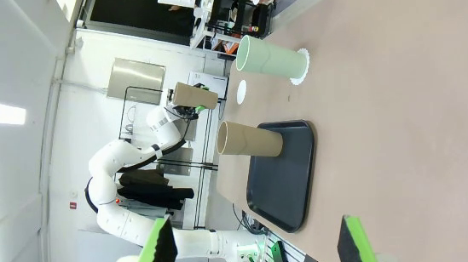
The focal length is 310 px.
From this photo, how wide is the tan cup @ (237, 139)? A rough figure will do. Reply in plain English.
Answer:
For the tan cup @ (237, 139), the width is 7 centimeters.
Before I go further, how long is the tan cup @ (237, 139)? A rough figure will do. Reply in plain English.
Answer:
Tip to tip, the tan cup @ (237, 139) measures about 17 centimeters.
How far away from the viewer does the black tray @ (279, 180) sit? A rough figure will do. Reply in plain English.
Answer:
The black tray @ (279, 180) lies at roughly 79 centimeters from the camera.
